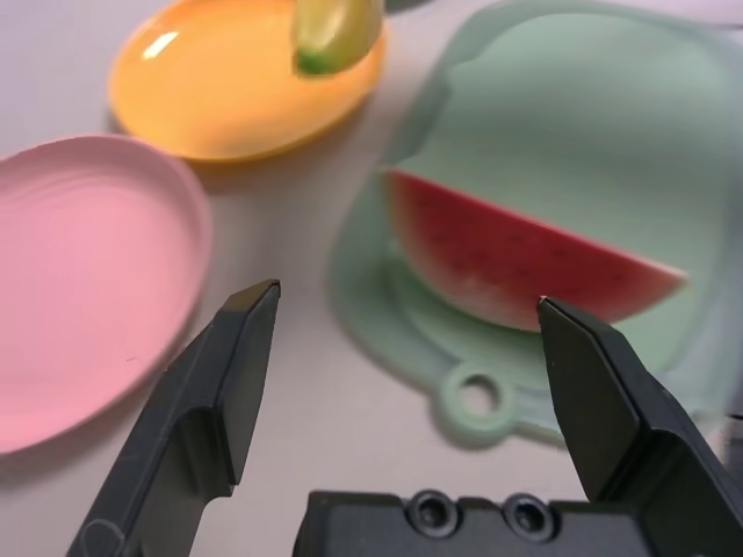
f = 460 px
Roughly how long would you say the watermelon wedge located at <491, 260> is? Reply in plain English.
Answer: My estimate is 106 millimetres.
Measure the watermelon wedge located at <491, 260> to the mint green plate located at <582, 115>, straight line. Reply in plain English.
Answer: About 165 millimetres apart.
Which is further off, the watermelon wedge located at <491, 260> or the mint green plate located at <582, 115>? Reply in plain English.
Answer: The mint green plate is further.
